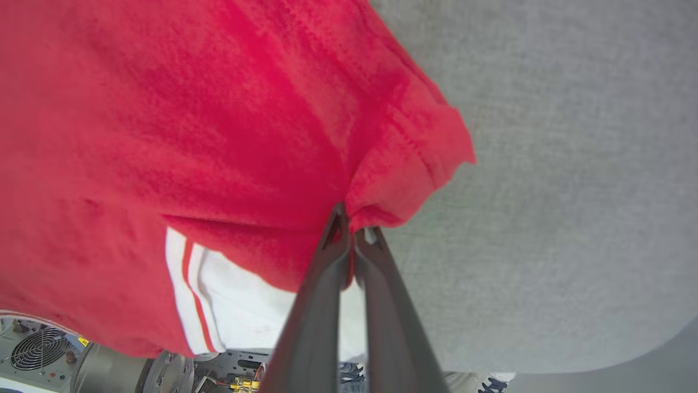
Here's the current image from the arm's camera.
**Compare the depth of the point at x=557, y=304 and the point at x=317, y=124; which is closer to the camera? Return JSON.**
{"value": "point at x=317, y=124"}

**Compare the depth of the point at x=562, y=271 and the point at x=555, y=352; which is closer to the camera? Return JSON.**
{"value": "point at x=562, y=271"}

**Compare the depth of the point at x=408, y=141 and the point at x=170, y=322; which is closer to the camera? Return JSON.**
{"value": "point at x=408, y=141"}

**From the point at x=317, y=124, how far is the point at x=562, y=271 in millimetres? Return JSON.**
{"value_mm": 154}

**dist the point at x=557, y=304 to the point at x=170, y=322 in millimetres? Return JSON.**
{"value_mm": 229}

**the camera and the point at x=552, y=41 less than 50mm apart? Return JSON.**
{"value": false}

